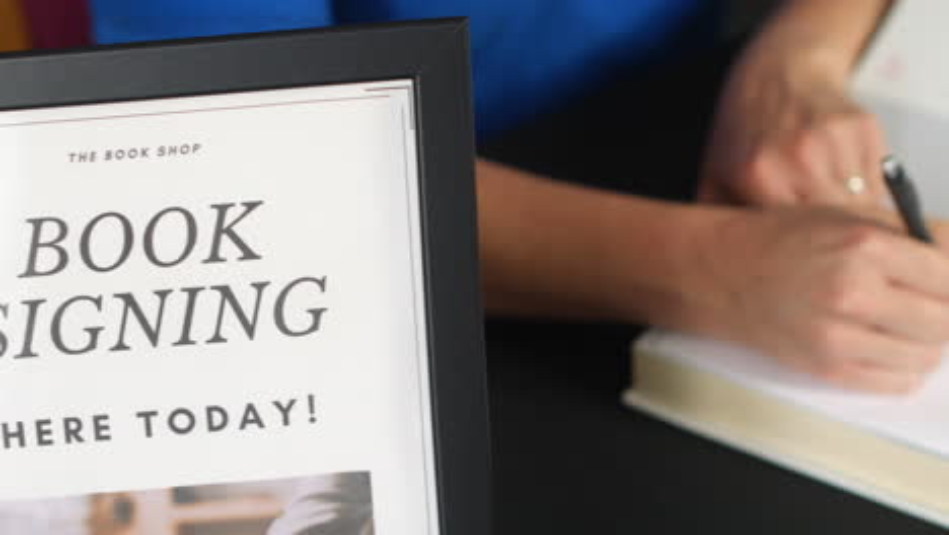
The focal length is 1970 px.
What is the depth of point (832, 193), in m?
1.20
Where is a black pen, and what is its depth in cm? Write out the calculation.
Position in the image: (905, 199)
Edge pixels: (887, 157), (925, 242)
Size in the image = sqrt((925 - 887)**2 + (242 - 157)**2) = 93 px
Real size ~ 5.0 cm
Distance from the camera = focal length * real size / size in the image = 1970 * 5.0 / 93 = 105.9 cm
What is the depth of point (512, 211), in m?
1.19
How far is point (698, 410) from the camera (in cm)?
104.4
